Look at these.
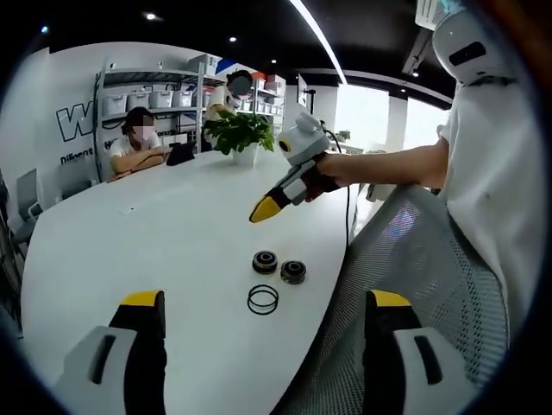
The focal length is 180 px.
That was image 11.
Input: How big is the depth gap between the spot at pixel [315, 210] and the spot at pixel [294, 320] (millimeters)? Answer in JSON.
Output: {"value_mm": 303}
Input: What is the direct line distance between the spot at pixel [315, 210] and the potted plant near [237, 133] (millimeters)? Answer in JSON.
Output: {"value_mm": 594}
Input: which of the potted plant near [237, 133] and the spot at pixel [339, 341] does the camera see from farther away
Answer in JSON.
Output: {"value": "potted plant near [237, 133]"}
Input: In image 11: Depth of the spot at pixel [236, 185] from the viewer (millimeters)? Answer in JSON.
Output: {"value_mm": 675}
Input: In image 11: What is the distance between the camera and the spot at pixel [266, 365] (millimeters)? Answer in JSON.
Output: {"value_mm": 156}
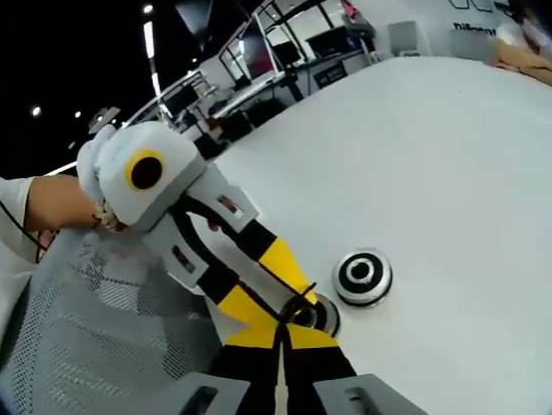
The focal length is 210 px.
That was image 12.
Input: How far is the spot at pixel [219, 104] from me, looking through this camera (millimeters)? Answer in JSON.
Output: {"value_mm": 792}
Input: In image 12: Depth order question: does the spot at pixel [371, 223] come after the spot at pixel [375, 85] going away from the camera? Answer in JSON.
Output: {"value": false}
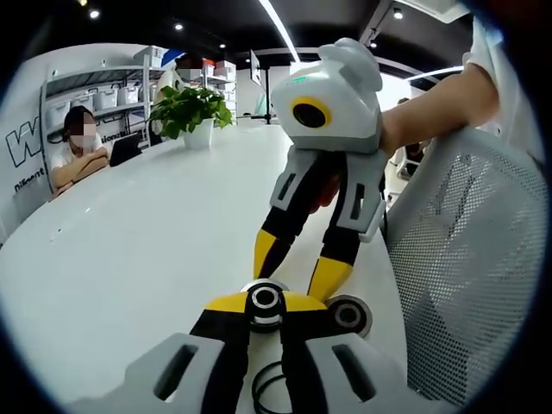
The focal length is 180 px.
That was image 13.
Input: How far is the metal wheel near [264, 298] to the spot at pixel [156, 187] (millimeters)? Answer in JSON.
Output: {"value_mm": 362}
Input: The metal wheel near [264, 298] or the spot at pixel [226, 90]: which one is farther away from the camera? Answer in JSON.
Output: {"value": "spot at pixel [226, 90]"}
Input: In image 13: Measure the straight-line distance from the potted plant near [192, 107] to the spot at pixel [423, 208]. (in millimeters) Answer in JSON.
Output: {"value_mm": 771}
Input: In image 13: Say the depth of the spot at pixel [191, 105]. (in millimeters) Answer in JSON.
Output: {"value_mm": 591}
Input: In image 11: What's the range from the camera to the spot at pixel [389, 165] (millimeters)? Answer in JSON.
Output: {"value_mm": 265}
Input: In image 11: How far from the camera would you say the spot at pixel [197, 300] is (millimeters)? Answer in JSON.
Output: {"value_mm": 233}
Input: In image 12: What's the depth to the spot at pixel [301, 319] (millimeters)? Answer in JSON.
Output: {"value_mm": 125}
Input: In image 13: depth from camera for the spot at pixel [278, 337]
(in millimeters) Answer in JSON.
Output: {"value_mm": 110}
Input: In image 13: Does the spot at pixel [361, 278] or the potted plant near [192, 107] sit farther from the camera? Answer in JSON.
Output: {"value": "potted plant near [192, 107]"}
